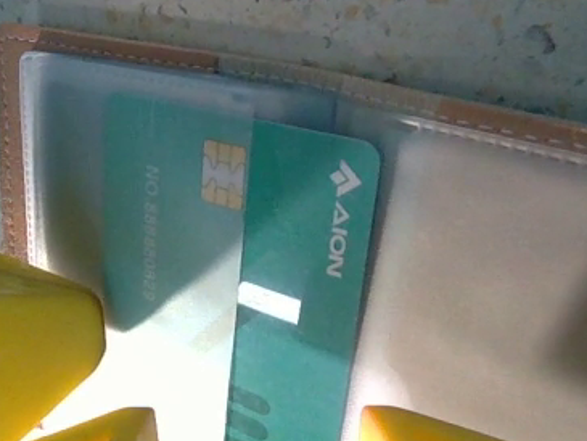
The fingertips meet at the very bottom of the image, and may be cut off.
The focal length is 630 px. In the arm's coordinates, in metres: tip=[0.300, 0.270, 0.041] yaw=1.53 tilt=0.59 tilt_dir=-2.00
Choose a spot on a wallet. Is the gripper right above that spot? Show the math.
Wallet: at (562, 295)
Where the gripper would land: (323, 373)
Gap right in the image ≈ 0.036 m
Gap up in the image ≈ 0.021 m
Image right, in the arm's axes = (cos(yaw), sin(yaw)) = (cos(1.53), sin(1.53)) = (0.041, 0.999)
Image up, in the arm's axes = (-sin(yaw), cos(yaw)) = (-0.999, 0.041)
Move = gap right * image right + gap up * image up = 0.036 * (0.041, 0.999) + 0.021 * (-0.999, 0.041) = (-0.020, 0.037) m
Target = tip + move = (0.300, 0.270) + (-0.020, 0.037) = (0.280, 0.307) m
Distance to move = sqrt((-0.020)^2 + 0.037^2) = 0.042 m
Lined up (within 0.02 m)? 0.042 >= 0.02, so no
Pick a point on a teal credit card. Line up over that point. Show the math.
Teal credit card: at (312, 181)
Where the gripper would land: (323, 373)
Gap right in the image ≈ -0.002 m
Gap up in the image ≈ 0.035 m
Image right, in the arm's axes = (cos(yaw), sin(yaw)) = (cos(1.53), sin(1.53)) = (0.041, 0.999)
Image up, in the arm's axes = (-sin(yaw), cos(yaw)) = (-0.999, 0.041)
Move = gap right * image right + gap up * image up = -0.002 * (0.041, 0.999) + 0.035 * (-0.999, 0.041) = (-0.035, -0.001) m
Target = tip + move = (0.300, 0.270) + (-0.035, -0.001) = (0.265, 0.269) m
Distance to move = sqrt((-0.035)^2 + (-0.001)^2) = 0.035 m
Lined up before moving (within 0.02 m)? 0.035 >= 0.02, so no
